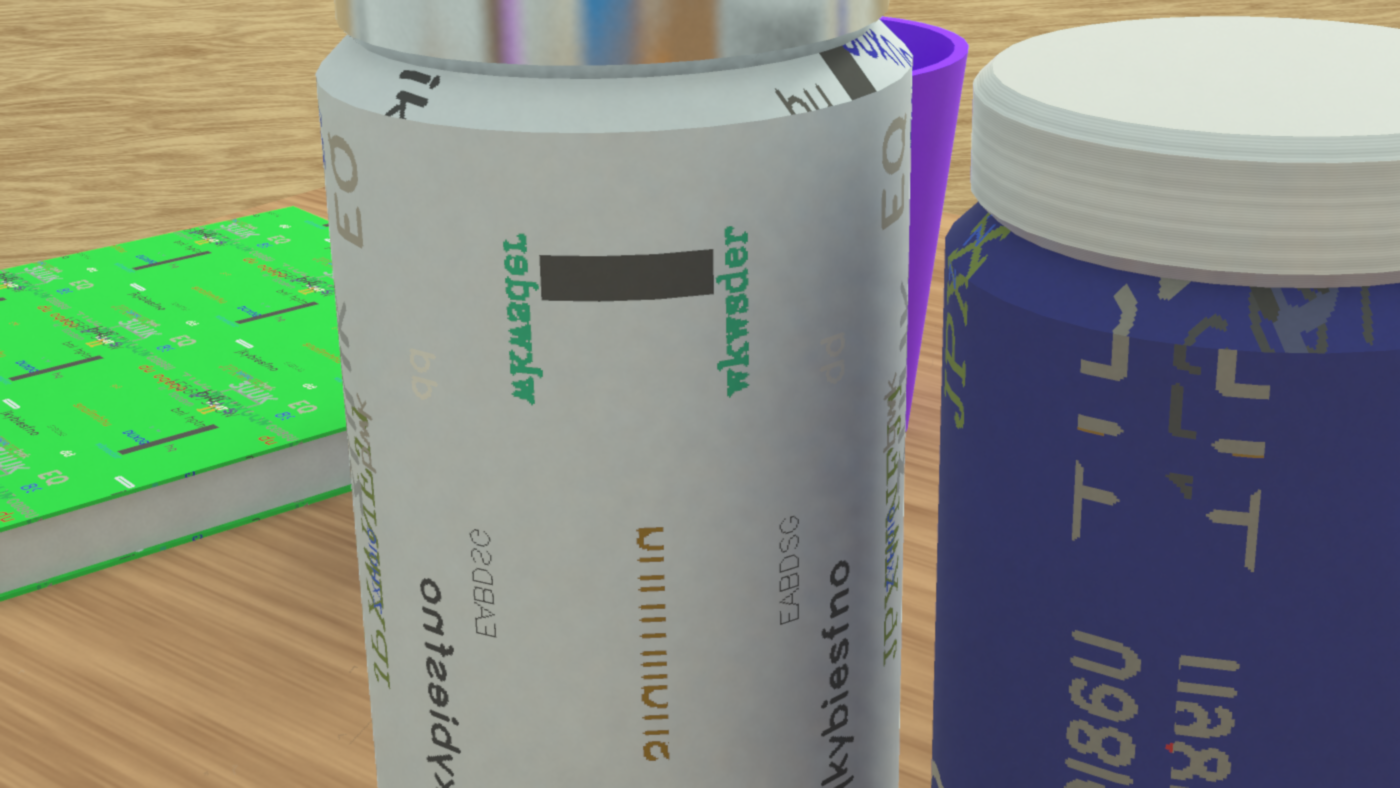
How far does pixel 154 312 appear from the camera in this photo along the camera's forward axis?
526mm

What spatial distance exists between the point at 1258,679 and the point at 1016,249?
5.0 centimetres

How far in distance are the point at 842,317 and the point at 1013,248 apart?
0.04m

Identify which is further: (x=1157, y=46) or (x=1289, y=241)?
(x=1157, y=46)

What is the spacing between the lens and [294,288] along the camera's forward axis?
21.33 inches

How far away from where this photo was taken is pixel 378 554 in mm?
274

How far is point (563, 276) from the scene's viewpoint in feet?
0.79

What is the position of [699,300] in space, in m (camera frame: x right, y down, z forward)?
(0.000, -0.011, 0.244)

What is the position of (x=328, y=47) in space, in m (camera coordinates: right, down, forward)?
(-0.568, -0.530, 3.191)

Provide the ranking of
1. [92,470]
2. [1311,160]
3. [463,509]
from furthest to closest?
[92,470] → [463,509] → [1311,160]

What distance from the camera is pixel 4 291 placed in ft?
1.78

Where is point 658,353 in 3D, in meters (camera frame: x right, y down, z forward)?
(-0.005, -0.005, 0.245)

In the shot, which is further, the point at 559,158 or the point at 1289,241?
the point at 559,158

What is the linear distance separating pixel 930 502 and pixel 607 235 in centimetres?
22.1

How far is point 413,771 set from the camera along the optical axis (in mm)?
281

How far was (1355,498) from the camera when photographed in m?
0.20

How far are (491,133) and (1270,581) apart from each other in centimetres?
9.8

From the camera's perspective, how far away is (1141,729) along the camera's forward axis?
21.8cm

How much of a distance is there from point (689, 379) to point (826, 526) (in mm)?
30

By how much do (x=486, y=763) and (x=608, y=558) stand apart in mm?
36

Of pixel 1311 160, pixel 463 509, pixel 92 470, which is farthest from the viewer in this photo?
pixel 92 470

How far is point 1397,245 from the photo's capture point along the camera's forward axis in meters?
0.20
